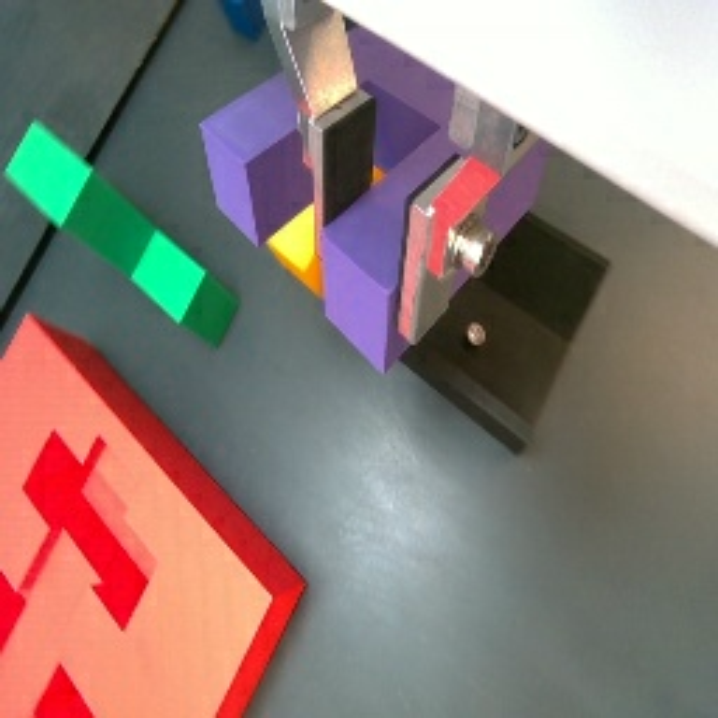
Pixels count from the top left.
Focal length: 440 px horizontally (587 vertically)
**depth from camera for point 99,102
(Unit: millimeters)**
approx. 377 mm

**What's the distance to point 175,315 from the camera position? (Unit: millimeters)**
approx. 280 mm

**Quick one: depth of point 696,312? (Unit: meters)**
approx. 0.245 m

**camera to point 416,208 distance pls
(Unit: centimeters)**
approx. 11.7 cm

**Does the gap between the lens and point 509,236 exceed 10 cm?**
yes

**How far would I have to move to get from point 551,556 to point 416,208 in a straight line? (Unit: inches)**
approx. 7.5 in

